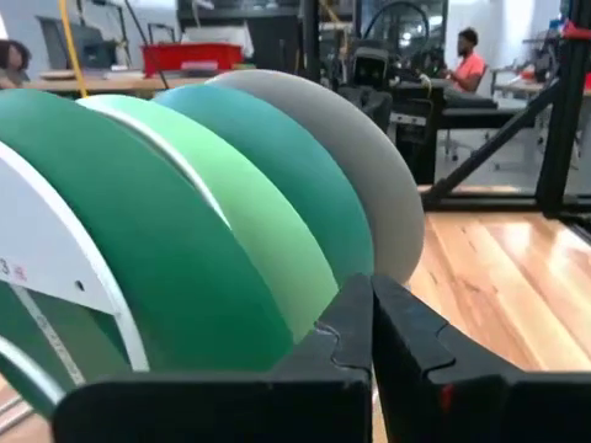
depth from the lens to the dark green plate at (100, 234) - 0.15 metres
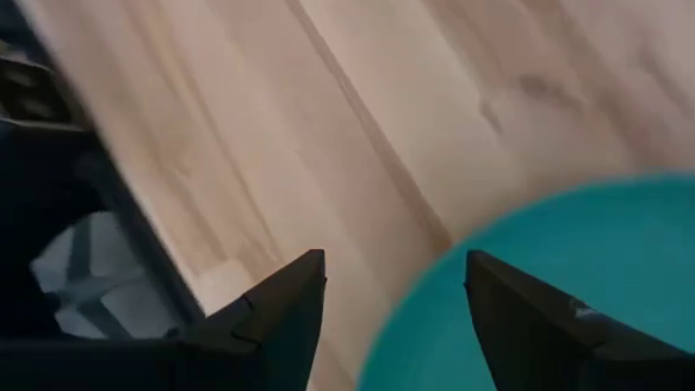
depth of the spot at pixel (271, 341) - 0.06 metres
